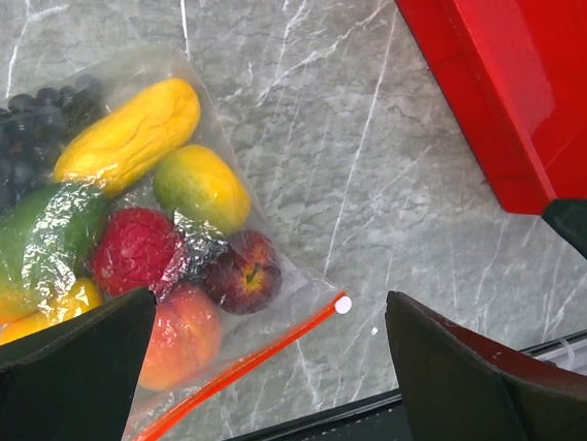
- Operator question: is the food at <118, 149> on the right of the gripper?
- no
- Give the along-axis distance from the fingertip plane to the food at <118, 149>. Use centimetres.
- 14.1 cm
